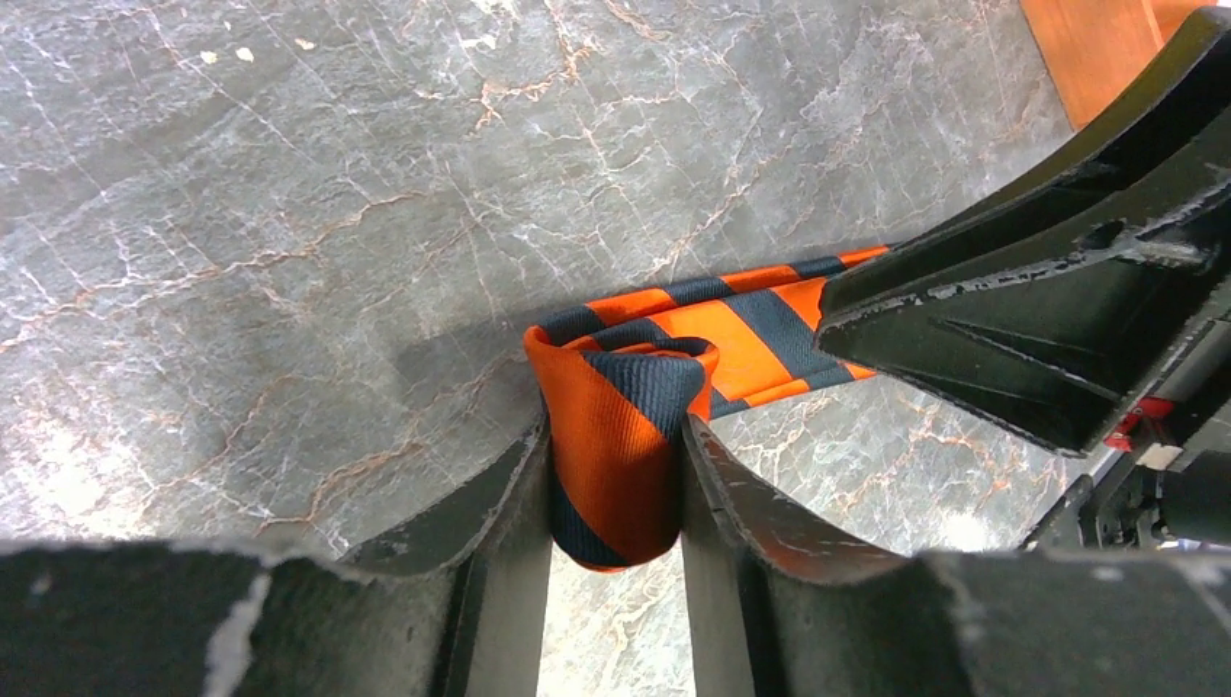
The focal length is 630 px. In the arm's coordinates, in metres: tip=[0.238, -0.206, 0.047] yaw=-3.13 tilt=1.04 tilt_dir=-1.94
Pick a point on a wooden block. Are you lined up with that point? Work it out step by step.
Wooden block: pixel (1101, 37)
Going straight down, the gripper lands at: (547, 420)
Error right in the image: about 0.304 m
Error up in the image: about 0.188 m
Image right, in the arm's axes = (cos(yaw), sin(yaw)) = (cos(-3.13), sin(-3.13)) = (-1.000, -0.012)
Image up, in the arm's axes = (-sin(yaw), cos(yaw)) = (0.012, -1.000)
Move = error right * image right + error up * image up = 0.304 * (-1.000, -0.012) + 0.188 * (0.012, -1.000) = (-0.302, -0.192) m
New position = tip + move = (0.238, -0.206) + (-0.302, -0.192) = (-0.064, -0.398) m
Length of the move = sqrt((-0.302)^2 + (-0.192)^2) = 0.358 m
Lined up (within 0.02 m)? 0.358 >= 0.02, so no
